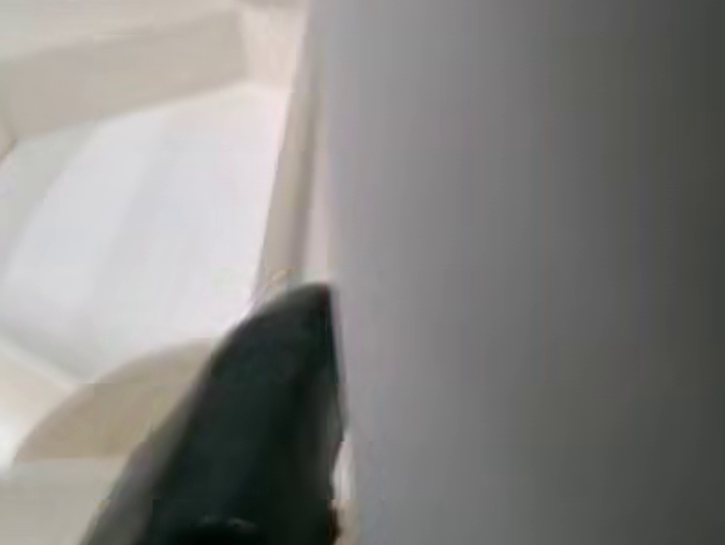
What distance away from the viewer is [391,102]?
0.156 feet

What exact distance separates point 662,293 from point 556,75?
0.015 meters

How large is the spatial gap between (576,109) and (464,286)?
0.58 inches

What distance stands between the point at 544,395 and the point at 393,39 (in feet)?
0.085

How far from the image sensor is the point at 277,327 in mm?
76

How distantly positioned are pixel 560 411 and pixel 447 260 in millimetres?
13

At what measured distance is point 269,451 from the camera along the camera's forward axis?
0.213 feet

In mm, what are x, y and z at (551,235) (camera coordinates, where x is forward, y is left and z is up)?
(44, -12, 2)

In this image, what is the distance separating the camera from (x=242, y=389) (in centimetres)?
6.9

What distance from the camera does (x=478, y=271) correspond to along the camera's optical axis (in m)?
0.048

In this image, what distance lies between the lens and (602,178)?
0.041 meters

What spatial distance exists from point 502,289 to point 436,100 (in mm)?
13

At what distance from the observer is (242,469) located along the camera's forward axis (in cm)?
6.3

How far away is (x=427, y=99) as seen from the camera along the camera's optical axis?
45 mm

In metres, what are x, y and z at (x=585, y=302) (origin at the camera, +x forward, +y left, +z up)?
(0.046, -0.014, -0.002)

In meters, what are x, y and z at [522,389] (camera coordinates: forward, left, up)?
(0.051, -0.011, -0.008)

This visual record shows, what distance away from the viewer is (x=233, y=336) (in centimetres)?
7.9
